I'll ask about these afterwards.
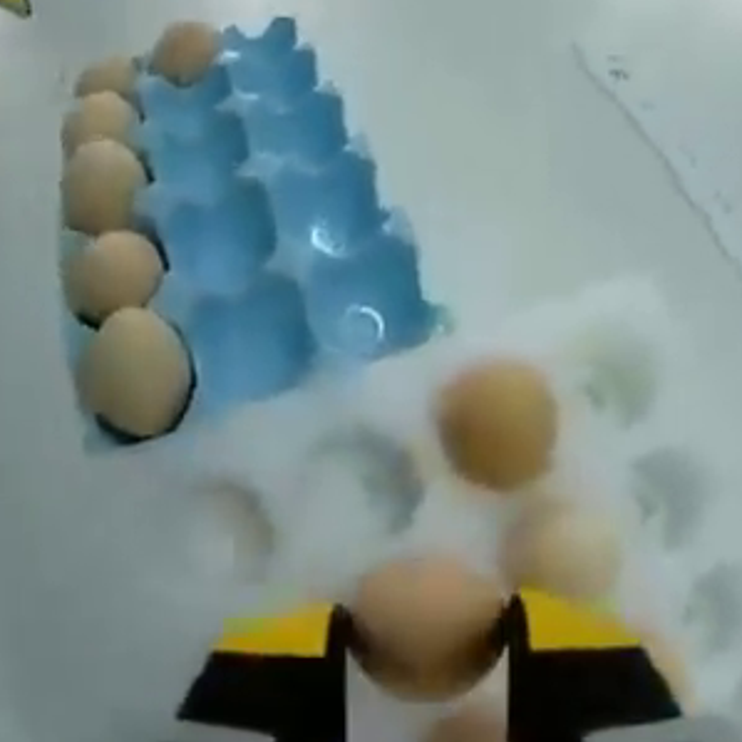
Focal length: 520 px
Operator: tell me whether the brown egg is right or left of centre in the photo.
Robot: right
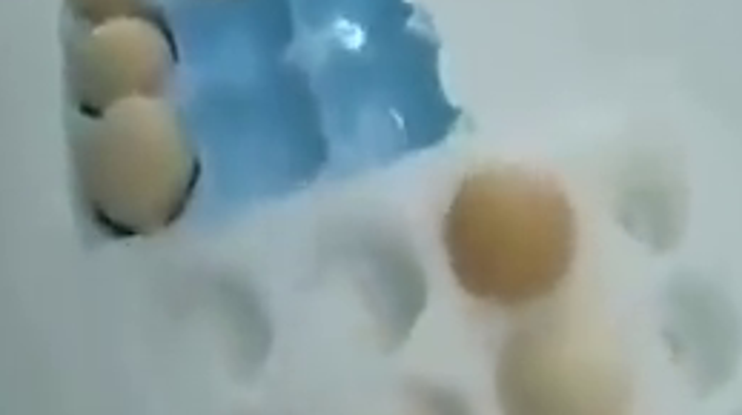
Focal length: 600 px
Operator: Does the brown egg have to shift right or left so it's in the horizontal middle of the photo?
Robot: left
